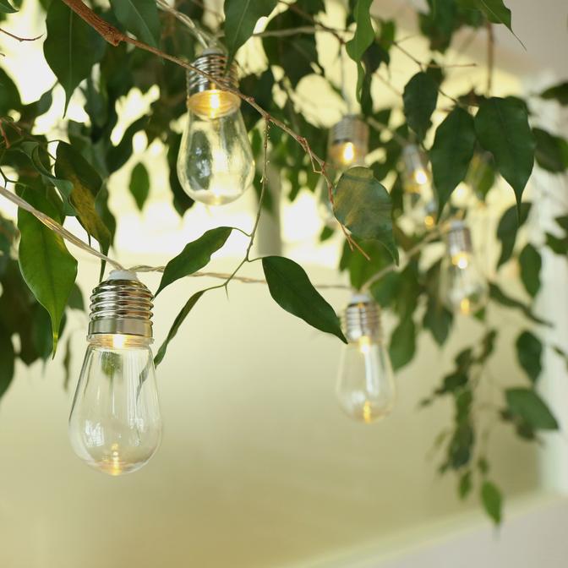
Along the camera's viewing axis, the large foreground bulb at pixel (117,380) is 0.475 m out.
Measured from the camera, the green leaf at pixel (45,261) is 0.476 m away.
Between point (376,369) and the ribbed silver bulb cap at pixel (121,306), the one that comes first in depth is the ribbed silver bulb cap at pixel (121,306).
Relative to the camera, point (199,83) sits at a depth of 0.563 m.
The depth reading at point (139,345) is 0.484 m.
